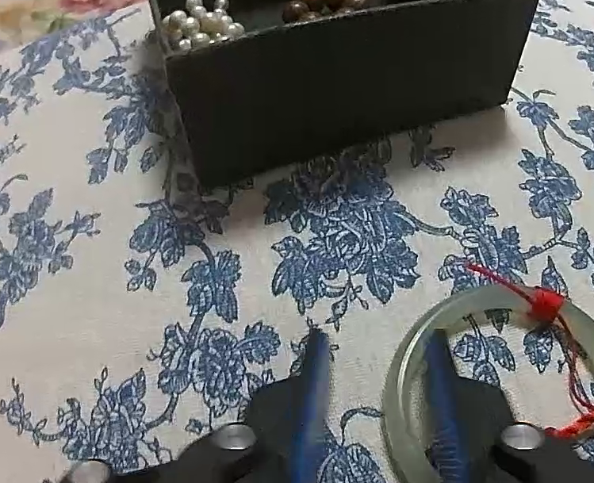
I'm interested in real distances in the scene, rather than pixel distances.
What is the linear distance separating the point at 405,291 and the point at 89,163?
0.130 meters

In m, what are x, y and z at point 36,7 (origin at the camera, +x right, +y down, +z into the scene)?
(-0.578, -0.479, 0.850)

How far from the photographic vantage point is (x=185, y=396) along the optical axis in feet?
0.422

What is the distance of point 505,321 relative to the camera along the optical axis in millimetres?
134

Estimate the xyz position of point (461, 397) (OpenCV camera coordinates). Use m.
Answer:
(0.032, 0.032, 0.090)

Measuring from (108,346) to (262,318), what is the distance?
0.159 ft

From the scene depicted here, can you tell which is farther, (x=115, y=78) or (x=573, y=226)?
(x=115, y=78)

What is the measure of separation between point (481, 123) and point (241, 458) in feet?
0.518

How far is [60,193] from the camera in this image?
0.172m

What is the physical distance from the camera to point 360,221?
15.7 centimetres

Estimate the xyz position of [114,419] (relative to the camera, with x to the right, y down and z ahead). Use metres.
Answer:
(-0.053, 0.050, 0.125)

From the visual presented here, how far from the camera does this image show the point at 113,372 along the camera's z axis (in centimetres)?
13.3

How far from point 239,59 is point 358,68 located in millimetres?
39

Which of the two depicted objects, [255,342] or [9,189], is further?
[9,189]

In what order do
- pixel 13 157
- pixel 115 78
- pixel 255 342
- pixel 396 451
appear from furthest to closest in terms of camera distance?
pixel 115 78, pixel 13 157, pixel 255 342, pixel 396 451

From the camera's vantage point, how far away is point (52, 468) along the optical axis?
117 mm

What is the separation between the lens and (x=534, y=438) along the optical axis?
2.86 inches

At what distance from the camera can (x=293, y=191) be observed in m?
0.166

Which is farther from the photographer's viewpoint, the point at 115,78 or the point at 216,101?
the point at 115,78

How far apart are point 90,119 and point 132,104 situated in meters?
0.020

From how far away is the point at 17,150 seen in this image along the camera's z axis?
0.620ft

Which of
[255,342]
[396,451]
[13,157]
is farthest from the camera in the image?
[13,157]

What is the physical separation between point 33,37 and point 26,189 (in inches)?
31.49
